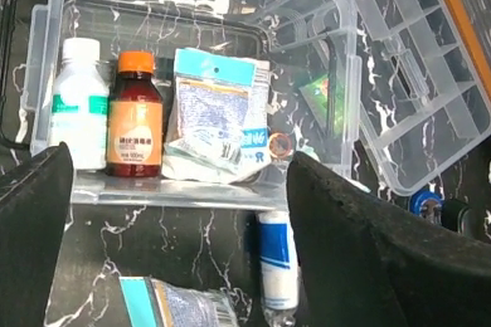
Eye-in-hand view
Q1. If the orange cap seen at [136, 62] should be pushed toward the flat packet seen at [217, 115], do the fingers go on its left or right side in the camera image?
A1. left

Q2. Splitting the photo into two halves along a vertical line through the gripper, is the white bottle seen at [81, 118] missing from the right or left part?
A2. right

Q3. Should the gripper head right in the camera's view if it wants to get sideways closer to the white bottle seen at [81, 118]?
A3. no

